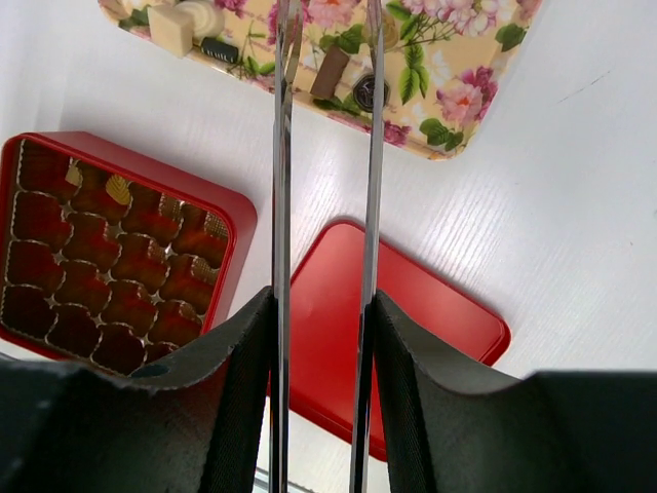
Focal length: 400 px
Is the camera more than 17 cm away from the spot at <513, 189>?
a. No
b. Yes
b
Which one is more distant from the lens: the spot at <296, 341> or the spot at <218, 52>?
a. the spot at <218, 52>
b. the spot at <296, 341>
b
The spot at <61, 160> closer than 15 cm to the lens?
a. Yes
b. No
b
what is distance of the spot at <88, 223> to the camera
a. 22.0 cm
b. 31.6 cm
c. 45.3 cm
b
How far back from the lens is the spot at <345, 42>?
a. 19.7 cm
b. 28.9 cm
b
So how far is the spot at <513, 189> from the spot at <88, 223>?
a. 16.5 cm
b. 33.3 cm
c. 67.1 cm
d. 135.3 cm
b
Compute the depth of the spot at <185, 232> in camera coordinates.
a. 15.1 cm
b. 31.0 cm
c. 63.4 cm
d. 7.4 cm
b
